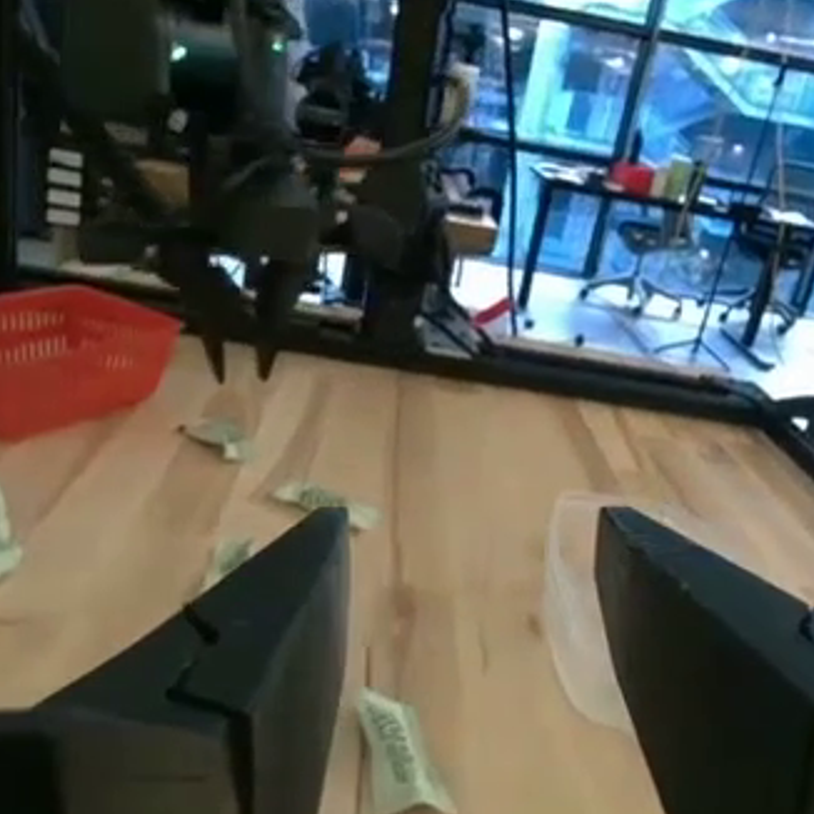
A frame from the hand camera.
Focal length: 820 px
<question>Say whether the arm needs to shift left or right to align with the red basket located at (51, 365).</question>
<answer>In this image, the red basket located at (51, 365) sits on the gripper's left.</answer>
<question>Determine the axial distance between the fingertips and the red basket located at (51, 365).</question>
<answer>To be level with the red basket located at (51, 365), the gripper must still advance 36.7 cm.</answer>
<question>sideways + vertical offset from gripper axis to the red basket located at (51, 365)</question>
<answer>Aligning the claw with the red basket located at (51, 365) in gripper coordinates takes 22.7 cm to the left and 8.7 cm down.</answer>
